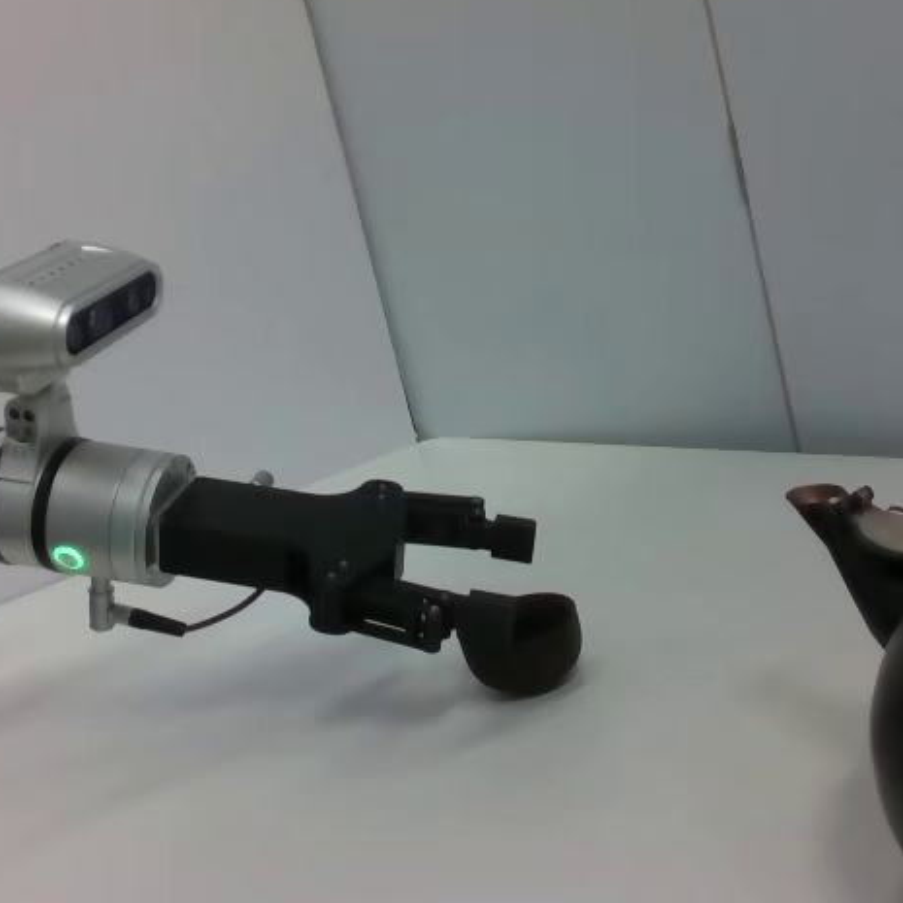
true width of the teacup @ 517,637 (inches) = 2.0
